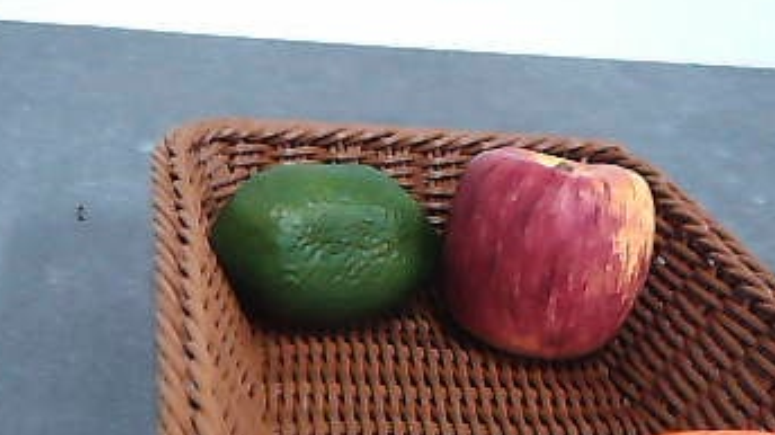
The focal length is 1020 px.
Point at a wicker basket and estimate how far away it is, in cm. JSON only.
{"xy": [278, 422], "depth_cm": 32.8}
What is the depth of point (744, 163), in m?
0.601
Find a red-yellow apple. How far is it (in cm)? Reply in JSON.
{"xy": [548, 233], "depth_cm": 33.1}
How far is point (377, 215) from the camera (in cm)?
35.3
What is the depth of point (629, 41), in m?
0.748
